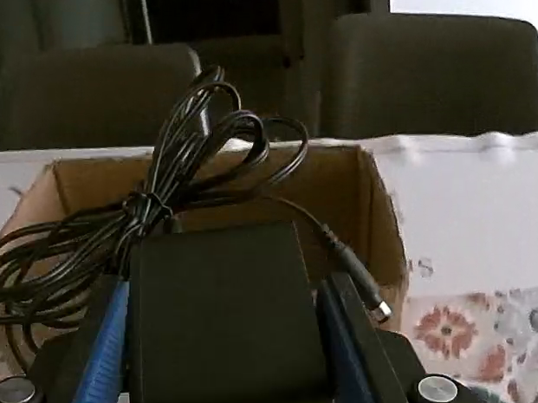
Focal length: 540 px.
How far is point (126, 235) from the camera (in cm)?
13.7
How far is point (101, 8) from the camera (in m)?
1.631
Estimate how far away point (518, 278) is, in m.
0.422
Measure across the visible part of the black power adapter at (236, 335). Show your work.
True span ≈ 3.9 cm
Edges: (128, 347), (318, 327)
Span in the image = √((318 - 128)² + (347 - 327)²) = 191 px
